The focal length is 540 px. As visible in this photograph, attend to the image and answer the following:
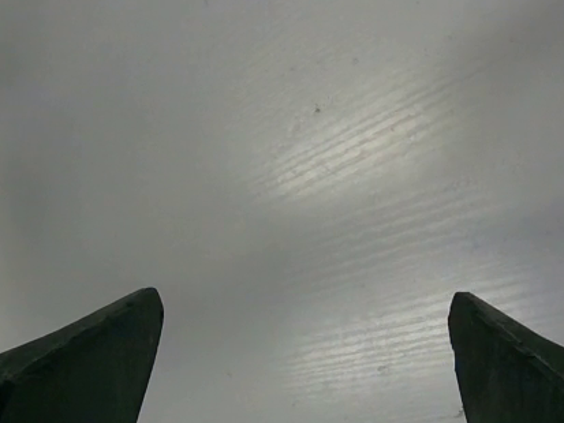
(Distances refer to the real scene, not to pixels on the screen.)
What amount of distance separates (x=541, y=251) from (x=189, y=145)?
7.38 inches

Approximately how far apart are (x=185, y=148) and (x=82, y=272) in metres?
0.13

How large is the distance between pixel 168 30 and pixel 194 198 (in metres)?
0.09

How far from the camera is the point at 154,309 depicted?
0.486ft

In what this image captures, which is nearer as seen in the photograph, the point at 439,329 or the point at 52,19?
the point at 439,329

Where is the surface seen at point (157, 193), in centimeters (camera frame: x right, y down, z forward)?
(-7.2, -1.0, 31.9)

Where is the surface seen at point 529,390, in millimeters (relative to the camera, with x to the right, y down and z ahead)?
(41, 30, 85)

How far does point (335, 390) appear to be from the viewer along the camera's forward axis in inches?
10.79

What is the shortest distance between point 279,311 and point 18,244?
8.95 inches

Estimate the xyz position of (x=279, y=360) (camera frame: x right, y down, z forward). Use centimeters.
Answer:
(-0.1, 8.2, 29.1)

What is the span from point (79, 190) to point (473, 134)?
0.25 m

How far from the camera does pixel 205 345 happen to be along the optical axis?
0.32m

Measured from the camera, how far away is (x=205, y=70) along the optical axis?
28.5 cm

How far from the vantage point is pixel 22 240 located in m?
0.40

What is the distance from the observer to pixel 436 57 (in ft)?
0.72

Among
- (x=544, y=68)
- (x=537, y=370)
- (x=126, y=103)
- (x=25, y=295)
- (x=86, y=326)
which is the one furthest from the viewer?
(x=25, y=295)

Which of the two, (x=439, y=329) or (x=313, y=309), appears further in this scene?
(x=313, y=309)

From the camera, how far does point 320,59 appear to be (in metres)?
0.25

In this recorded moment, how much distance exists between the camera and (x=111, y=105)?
1.075ft

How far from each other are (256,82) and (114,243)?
0.15 m

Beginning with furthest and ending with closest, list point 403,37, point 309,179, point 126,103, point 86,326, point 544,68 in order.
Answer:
point 126,103 → point 309,179 → point 403,37 → point 544,68 → point 86,326

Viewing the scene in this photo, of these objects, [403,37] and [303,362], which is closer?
[403,37]

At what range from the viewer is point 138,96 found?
1.032ft
